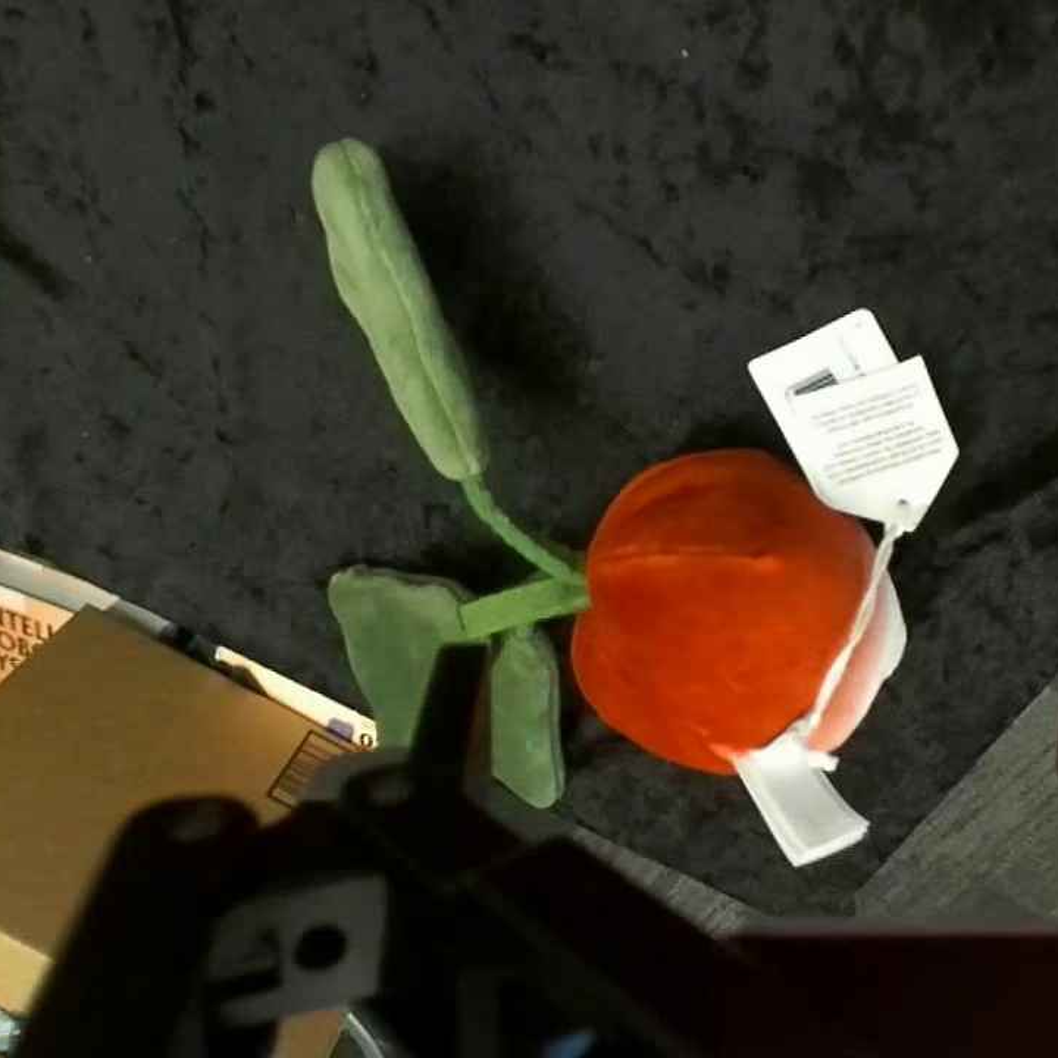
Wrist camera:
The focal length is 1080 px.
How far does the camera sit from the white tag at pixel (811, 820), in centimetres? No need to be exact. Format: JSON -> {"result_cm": 24}
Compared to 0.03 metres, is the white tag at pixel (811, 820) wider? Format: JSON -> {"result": false}
